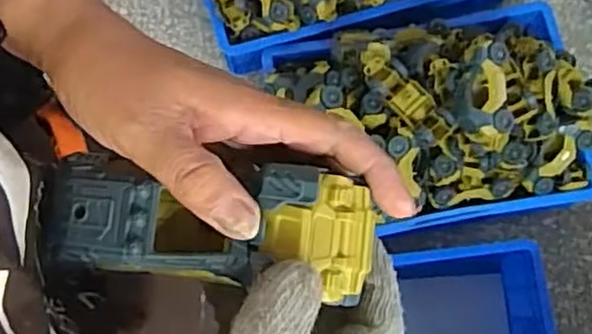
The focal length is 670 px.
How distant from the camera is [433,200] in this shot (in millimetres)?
1231

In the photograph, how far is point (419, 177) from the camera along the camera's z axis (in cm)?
116.8

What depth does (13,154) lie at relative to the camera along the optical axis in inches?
11.49

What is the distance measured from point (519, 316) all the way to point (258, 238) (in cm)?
105.7

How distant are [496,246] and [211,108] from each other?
3.297ft

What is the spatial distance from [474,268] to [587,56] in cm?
53.5

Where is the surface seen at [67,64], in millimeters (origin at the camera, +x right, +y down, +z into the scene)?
(-95, -43, 281)

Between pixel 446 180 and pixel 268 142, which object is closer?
pixel 268 142

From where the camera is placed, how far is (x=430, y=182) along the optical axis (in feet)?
3.853

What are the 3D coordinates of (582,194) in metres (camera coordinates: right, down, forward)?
(0.533, 0.051, 1.249)

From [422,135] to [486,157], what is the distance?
0.155m

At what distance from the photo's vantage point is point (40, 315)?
10.46 inches

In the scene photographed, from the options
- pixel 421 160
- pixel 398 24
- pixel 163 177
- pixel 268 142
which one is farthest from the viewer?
pixel 398 24

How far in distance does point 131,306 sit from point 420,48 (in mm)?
893

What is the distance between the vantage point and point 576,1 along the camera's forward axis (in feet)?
4.756

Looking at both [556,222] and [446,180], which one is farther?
[556,222]

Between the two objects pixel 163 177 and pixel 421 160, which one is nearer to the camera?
pixel 163 177

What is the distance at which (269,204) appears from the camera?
0.286 m

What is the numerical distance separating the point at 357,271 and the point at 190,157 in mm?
91

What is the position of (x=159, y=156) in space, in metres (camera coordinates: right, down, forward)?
(-0.054, -0.004, 0.268)

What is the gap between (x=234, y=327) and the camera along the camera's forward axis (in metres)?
0.263

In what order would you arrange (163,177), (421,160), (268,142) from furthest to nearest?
1. (421,160)
2. (268,142)
3. (163,177)

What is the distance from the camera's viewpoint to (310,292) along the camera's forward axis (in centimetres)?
27.1
